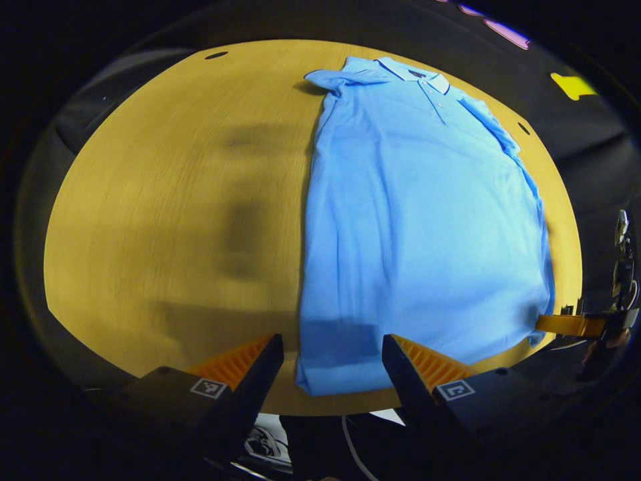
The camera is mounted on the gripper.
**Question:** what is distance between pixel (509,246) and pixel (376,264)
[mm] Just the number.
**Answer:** 174

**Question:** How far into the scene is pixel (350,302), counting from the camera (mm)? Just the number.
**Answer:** 142

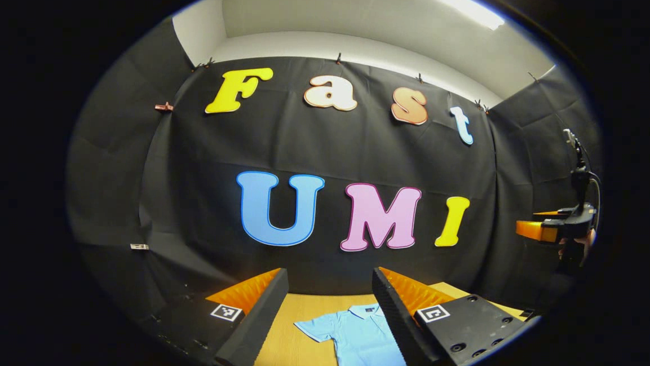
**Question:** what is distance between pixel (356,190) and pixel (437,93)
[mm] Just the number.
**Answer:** 830

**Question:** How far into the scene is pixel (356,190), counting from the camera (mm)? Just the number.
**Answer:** 681

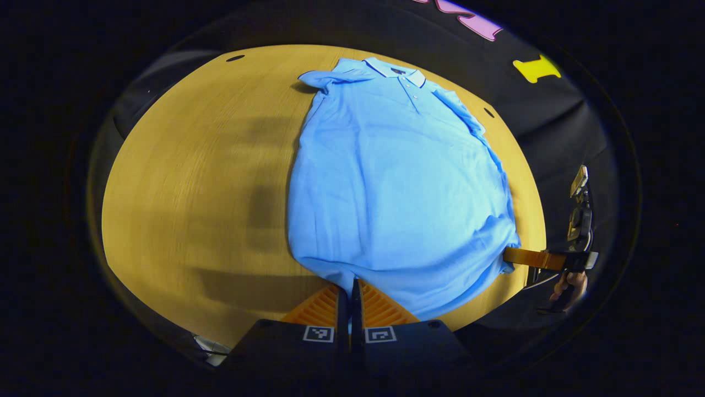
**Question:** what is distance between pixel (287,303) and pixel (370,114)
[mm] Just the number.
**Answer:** 253

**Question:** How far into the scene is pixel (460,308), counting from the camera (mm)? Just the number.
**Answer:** 146

